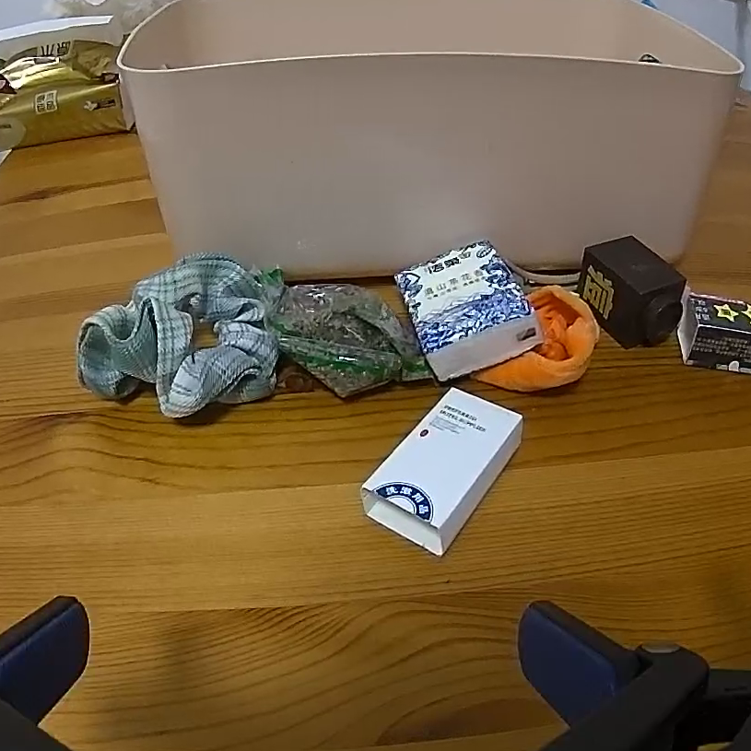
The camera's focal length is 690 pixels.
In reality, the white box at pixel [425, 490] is 3.4 cm wide.
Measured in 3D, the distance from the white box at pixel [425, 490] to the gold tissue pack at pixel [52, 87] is 47.6 cm.
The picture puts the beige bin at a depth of 26.0 cm.
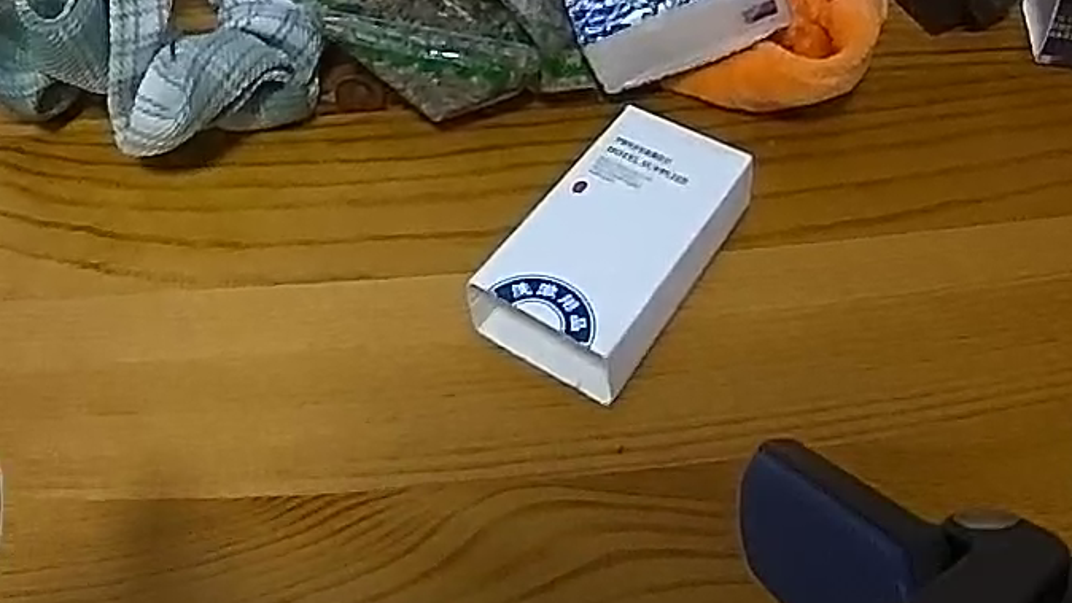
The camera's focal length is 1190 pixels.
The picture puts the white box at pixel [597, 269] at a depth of 22.3 cm.
